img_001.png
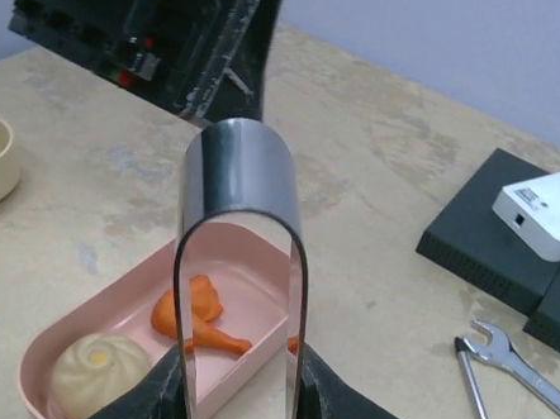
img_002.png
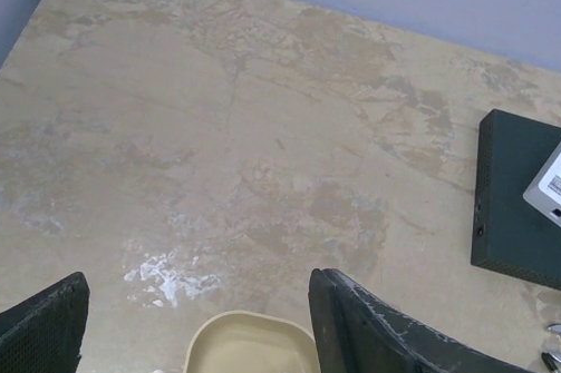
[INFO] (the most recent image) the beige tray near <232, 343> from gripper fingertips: 24.8 centimeters.
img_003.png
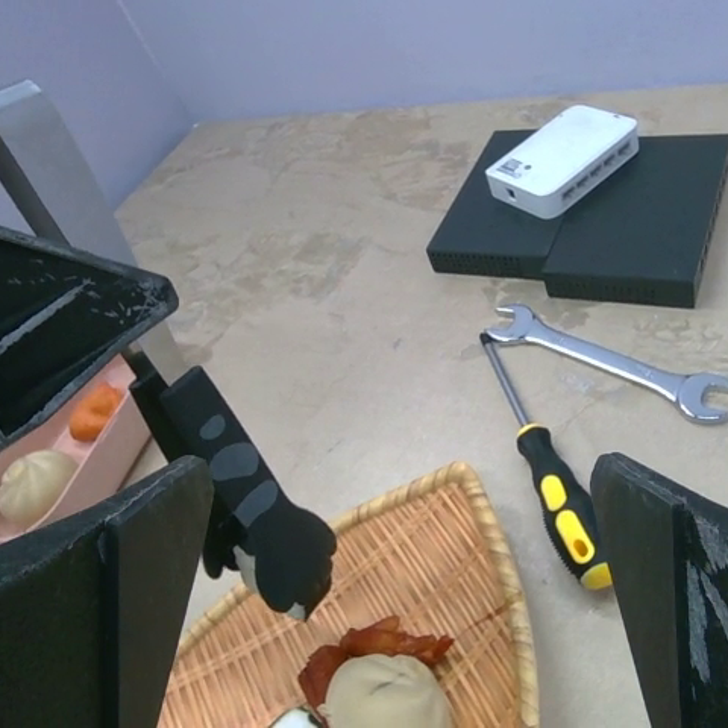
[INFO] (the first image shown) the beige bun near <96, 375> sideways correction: Left: 8.3 centimeters.
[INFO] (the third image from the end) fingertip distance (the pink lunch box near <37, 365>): 21.1 centimeters.
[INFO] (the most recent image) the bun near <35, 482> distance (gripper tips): 42.1 centimeters.
